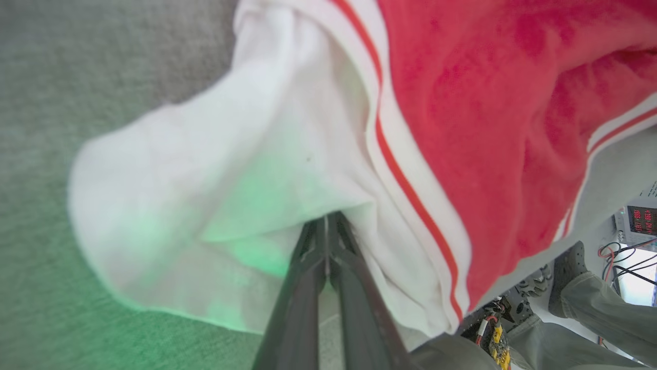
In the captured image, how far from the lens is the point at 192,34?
0.211ft

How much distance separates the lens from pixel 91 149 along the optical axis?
0.201 feet

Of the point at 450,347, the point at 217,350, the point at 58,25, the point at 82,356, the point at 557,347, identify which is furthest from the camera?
the point at 557,347

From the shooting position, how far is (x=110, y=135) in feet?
0.207

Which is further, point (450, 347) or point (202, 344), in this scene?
point (450, 347)

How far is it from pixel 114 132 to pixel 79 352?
0.237 ft

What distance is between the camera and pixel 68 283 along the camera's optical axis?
0.225ft

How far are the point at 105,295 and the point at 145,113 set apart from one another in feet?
0.185

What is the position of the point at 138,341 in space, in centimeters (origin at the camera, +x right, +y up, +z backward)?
(-6.4, -5.5, -8.2)

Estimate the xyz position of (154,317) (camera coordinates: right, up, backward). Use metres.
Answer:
(-0.058, -0.047, -0.083)

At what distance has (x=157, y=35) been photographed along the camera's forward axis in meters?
0.062

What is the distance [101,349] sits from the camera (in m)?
0.077

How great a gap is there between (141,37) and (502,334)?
0.670 meters

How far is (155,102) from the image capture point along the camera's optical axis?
65 millimetres

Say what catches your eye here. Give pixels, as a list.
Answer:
- white sleeve (206, 180)

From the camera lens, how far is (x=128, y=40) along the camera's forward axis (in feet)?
0.197

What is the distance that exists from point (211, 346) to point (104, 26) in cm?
10.8

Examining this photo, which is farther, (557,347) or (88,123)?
(557,347)
